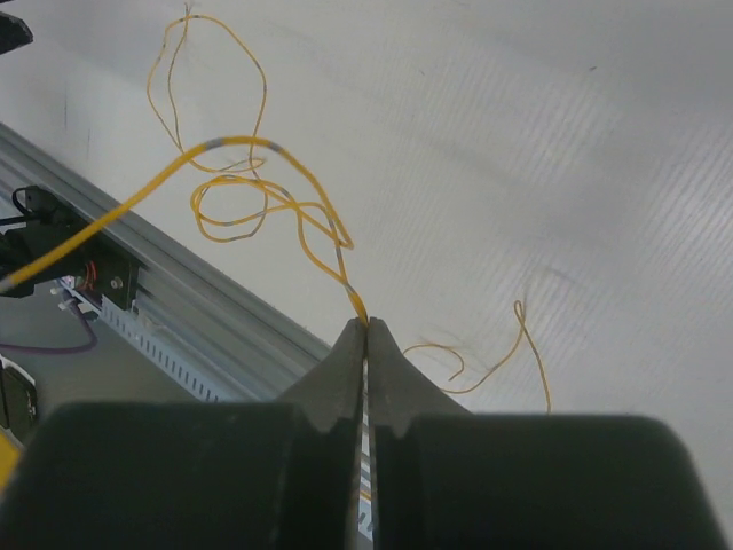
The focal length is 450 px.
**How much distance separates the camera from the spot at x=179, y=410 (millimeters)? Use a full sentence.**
The spot at x=179, y=410 appears at a camera distance of 34 mm.

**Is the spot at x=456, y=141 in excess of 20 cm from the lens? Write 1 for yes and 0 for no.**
1

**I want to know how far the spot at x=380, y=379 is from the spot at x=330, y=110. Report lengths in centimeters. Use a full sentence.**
The 3D distance between the spot at x=380, y=379 and the spot at x=330, y=110 comes to 28 cm.

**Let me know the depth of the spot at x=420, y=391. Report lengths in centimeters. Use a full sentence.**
The spot at x=420, y=391 appears at a camera distance of 9 cm.

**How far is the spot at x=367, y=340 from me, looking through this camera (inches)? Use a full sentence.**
Looking through the camera, the spot at x=367, y=340 is about 5 in away.

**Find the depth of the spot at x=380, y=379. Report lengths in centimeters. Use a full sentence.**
The spot at x=380, y=379 lies at roughly 9 cm from the camera.

